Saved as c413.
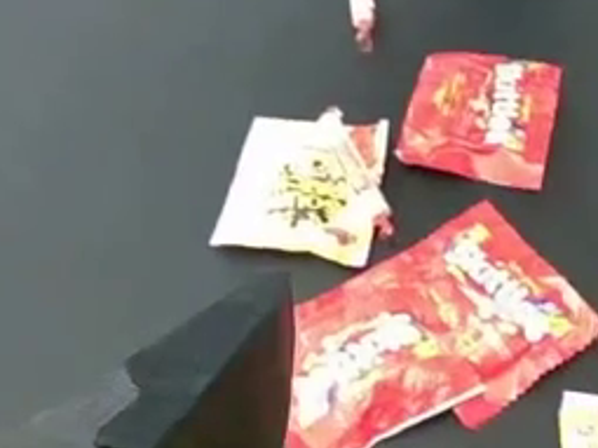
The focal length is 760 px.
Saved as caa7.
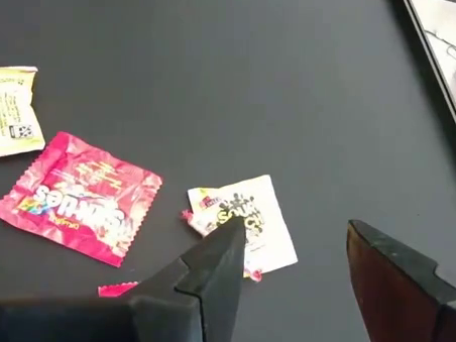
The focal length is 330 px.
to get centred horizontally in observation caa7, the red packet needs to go right.
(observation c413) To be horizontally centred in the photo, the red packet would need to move left.
